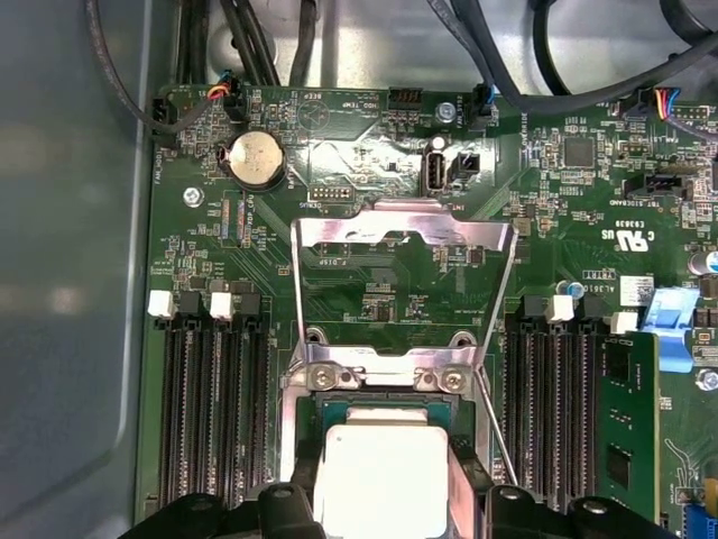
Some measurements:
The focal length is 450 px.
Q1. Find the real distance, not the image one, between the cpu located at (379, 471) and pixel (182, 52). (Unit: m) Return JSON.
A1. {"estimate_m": 0.181}

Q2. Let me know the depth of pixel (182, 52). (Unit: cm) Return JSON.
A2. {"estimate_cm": 18.4}

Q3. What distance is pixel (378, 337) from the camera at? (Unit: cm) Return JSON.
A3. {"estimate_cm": 16.4}

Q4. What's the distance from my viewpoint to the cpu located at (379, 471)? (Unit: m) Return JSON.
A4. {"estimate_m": 0.150}

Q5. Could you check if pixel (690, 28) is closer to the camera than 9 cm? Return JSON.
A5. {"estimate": false}

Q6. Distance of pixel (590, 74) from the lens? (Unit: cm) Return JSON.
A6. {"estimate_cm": 18.6}

